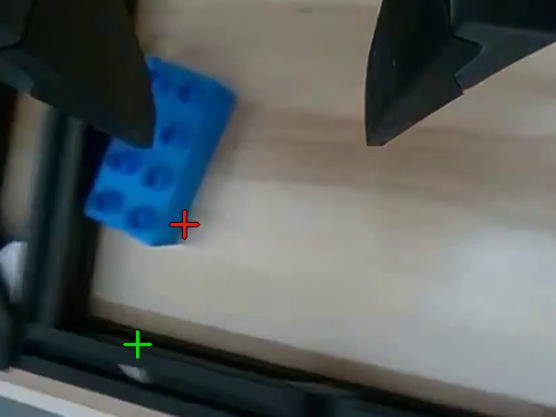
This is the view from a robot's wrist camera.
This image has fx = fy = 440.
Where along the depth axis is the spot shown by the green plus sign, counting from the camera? 17.7 cm.
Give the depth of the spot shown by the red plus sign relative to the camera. 18.2 cm.
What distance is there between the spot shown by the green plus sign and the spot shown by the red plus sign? 5.0 cm.
